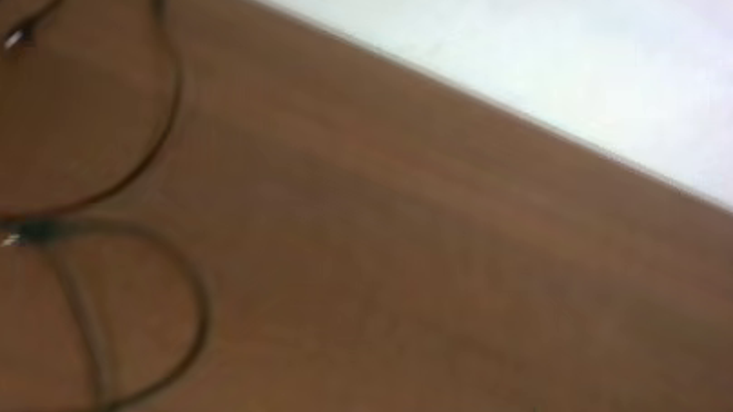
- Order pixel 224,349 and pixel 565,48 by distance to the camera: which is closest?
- pixel 224,349
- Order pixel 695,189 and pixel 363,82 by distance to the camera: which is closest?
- pixel 363,82
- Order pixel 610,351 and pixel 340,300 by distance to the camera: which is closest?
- pixel 340,300
